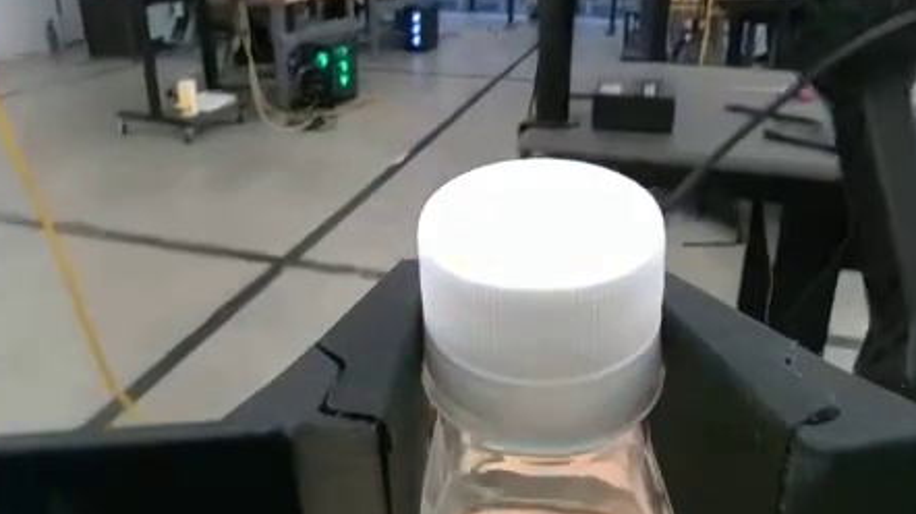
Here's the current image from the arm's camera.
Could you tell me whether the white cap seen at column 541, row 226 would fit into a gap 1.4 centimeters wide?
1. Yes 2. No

2. No

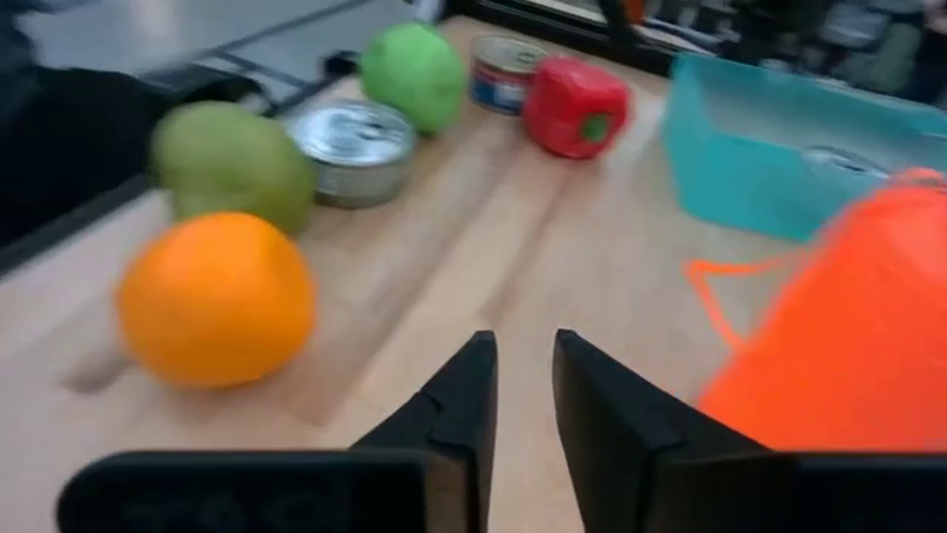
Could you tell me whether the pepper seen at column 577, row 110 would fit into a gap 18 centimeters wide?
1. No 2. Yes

2. Yes

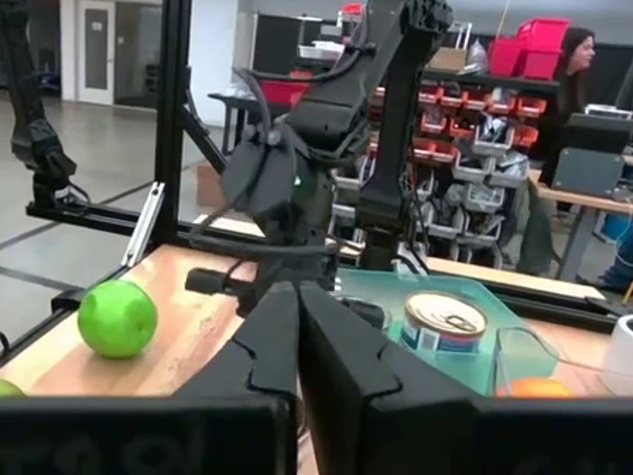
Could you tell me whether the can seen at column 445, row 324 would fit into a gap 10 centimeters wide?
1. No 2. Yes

2. Yes

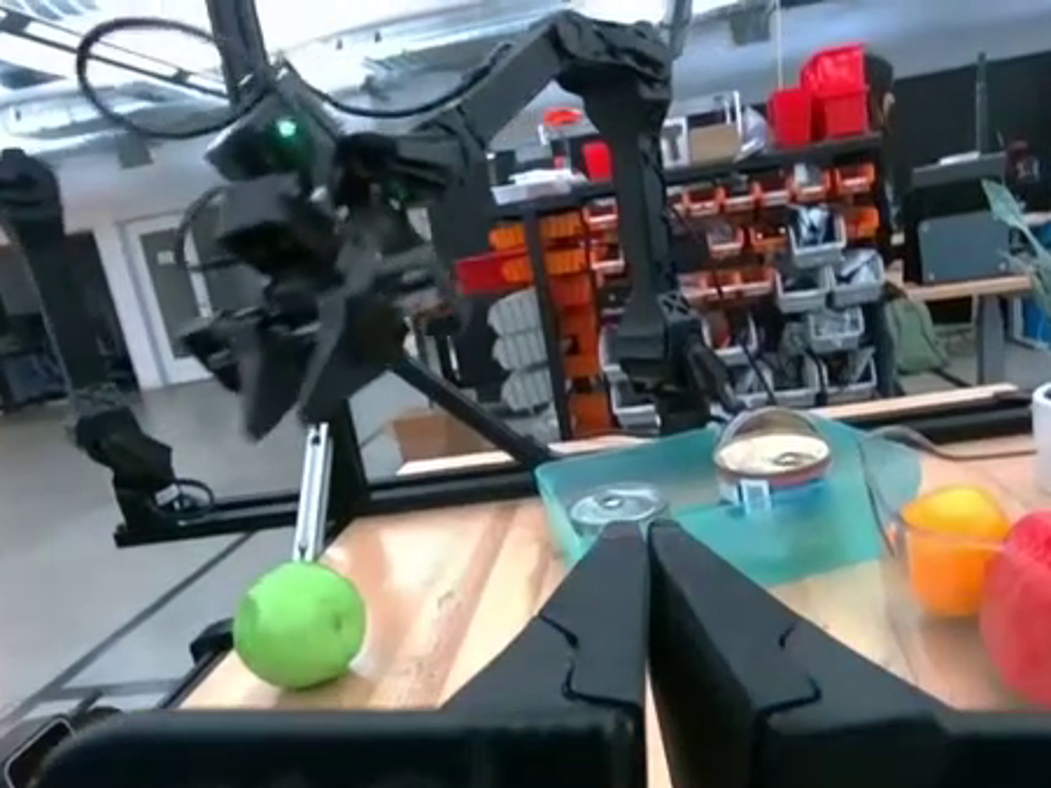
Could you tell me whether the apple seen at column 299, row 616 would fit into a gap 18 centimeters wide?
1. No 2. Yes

2. Yes

